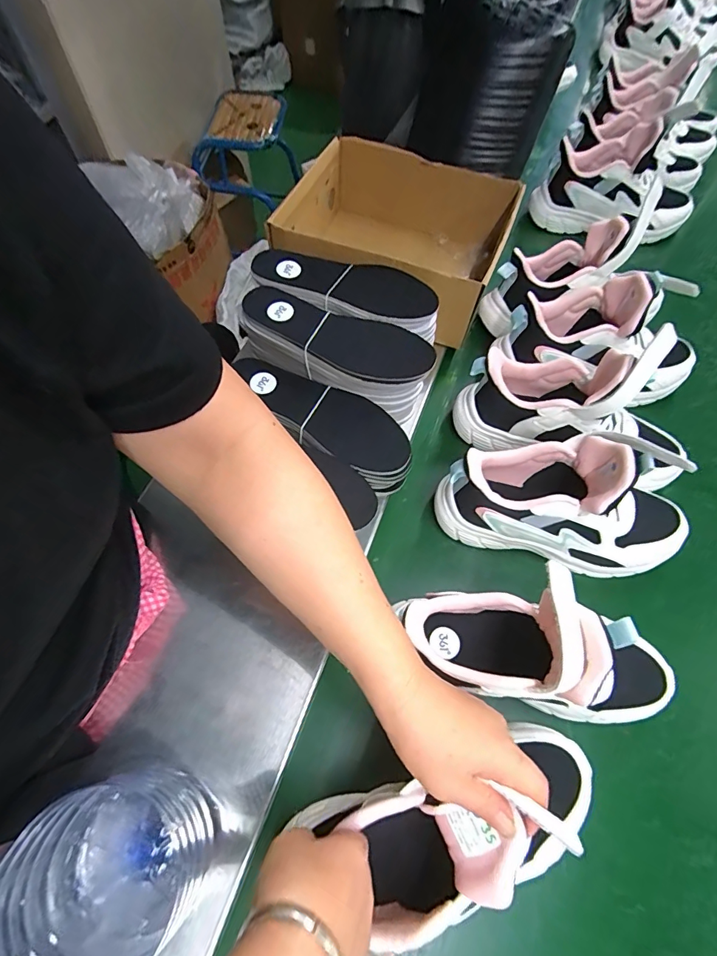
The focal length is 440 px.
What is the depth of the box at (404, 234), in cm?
58.6
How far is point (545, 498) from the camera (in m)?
0.379
